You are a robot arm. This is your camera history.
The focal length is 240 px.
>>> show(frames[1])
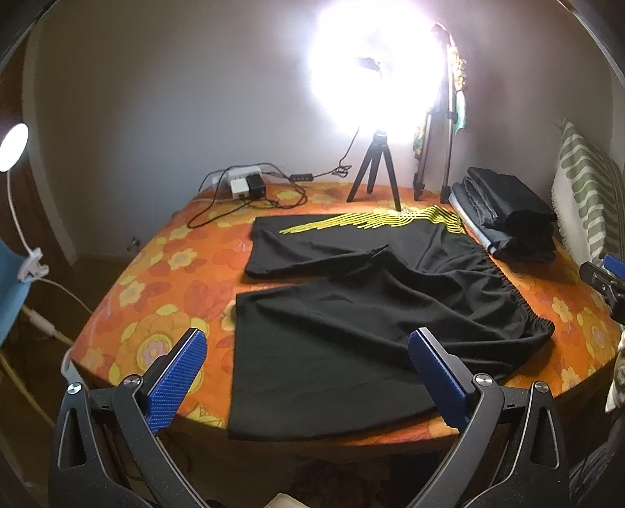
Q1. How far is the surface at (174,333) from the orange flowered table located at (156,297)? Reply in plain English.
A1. Roughly 10.1 cm.

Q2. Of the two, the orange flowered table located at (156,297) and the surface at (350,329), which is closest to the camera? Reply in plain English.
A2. It's the surface at (350,329).

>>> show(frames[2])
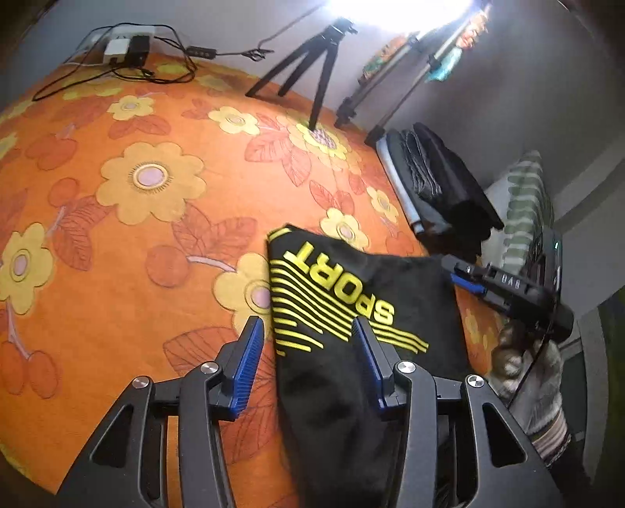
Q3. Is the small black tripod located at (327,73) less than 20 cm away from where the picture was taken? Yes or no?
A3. no

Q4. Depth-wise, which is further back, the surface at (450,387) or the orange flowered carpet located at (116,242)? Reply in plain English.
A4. the orange flowered carpet located at (116,242)

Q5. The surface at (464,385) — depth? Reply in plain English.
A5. I'd say 6.3 cm.

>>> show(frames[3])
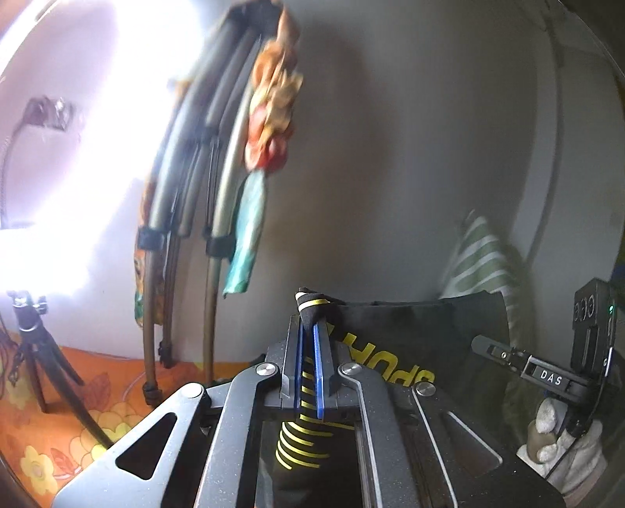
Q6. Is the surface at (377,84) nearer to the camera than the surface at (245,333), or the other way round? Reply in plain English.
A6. The surface at (377,84) is closer.

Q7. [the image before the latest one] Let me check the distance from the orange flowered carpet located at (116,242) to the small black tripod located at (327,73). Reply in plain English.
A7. Approximately 35.9 cm.

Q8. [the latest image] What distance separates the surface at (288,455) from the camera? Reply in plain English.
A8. 10.4 cm or so.

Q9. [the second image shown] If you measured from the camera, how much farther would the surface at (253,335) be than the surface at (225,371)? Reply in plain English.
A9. Looks like 2.7 cm.

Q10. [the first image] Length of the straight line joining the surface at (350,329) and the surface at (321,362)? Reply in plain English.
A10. It comes to 5.1 cm.

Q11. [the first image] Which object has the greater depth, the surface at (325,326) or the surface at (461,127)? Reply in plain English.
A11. the surface at (461,127)

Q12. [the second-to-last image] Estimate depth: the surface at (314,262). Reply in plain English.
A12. Looks like 19.2 cm.

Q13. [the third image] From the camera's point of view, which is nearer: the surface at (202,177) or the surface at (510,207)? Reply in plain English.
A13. The surface at (202,177) is in front.

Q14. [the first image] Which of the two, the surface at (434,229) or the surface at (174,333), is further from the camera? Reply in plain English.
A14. The surface at (434,229) is the farther one.

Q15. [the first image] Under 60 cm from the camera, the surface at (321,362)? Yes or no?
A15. yes

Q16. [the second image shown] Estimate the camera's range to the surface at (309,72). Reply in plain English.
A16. 39.8 cm.

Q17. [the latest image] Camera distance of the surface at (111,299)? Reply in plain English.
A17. It's roughly 24.1 cm from the lens.

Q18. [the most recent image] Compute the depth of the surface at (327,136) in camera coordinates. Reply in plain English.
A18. The camera is 28.8 cm from the surface at (327,136).

